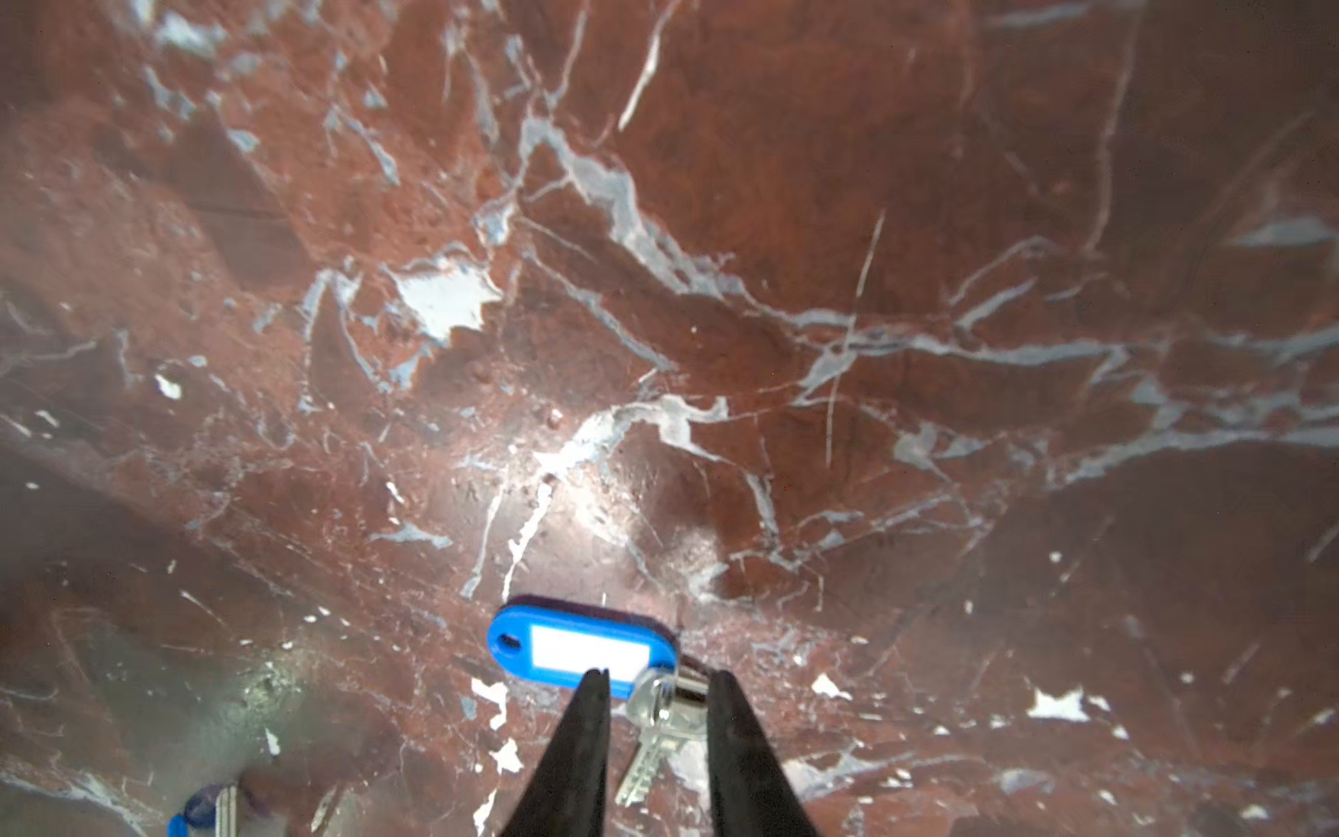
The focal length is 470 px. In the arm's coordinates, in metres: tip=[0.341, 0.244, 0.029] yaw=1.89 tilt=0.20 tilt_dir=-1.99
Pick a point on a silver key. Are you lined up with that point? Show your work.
Silver key: pixel (667, 704)
Where the gripper would land: (670, 618)
Gap right in the image ≈ 0.000 m
Gap up in the image ≈ -0.021 m
Image right, in the arm's axes = (cos(yaw), sin(yaw)) = (cos(1.89), sin(1.89)) = (-0.314, 0.949)
Image up, in the arm's axes = (-sin(yaw), cos(yaw)) = (-0.949, -0.314)
Move = gap right × image right + gap up × image up = 0.000 × (-0.314, 0.949) + (-0.021) × (-0.949, -0.314) = (0.020, 0.007) m
Goal = tip + move = (0.341, 0.244) + (0.020, 0.007) = (0.361, 0.251) m
Distance to move = √(0.020² + 0.007²) = 0.021 m
Lined up (within 0.02 m)? 0.021 ≥ 0.02, so no
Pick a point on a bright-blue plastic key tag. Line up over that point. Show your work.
Bright-blue plastic key tag: pixel (551, 640)
Where the gripper would land: (670, 618)
Gap right in the image ≈ -0.029 m
Gap up in the image ≈ -0.007 m
Image right, in the arm's axes = (cos(yaw), sin(yaw)) = (cos(1.89), sin(1.89)) = (-0.314, 0.949)
Image up, in the arm's axes = (-sin(yaw), cos(yaw)) = (-0.949, -0.314)
Move = gap right × image right + gap up × image up = -0.029 × (-0.314, 0.949) + (-0.007) × (-0.949, -0.314) = (0.016, -0.025) m
Goal = tip + move = (0.341, 0.244) + (0.016, -0.025) = (0.357, 0.219) m
Distance to move = √(0.016² + (-0.025)²) = 0.030 m
Lined up before moving (within 0.02 m)? 0.030 ≥ 0.02, so no
